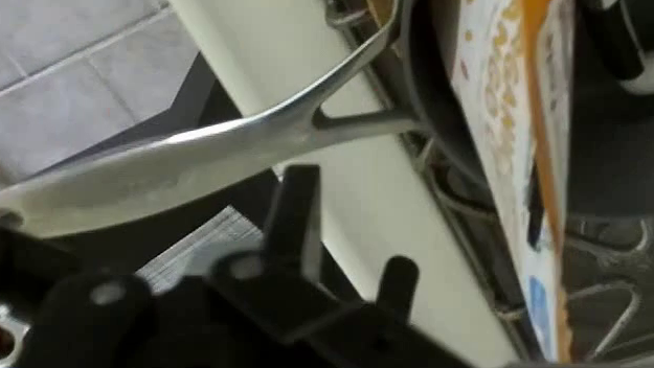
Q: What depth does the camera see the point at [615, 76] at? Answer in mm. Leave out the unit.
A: 318
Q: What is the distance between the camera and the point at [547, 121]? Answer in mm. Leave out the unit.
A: 156
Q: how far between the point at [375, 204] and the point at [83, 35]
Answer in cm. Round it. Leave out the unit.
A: 115
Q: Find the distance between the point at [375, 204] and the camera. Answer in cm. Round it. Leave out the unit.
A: 48
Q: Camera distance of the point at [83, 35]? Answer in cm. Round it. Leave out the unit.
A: 147
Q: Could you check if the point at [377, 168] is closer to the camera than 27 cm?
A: No
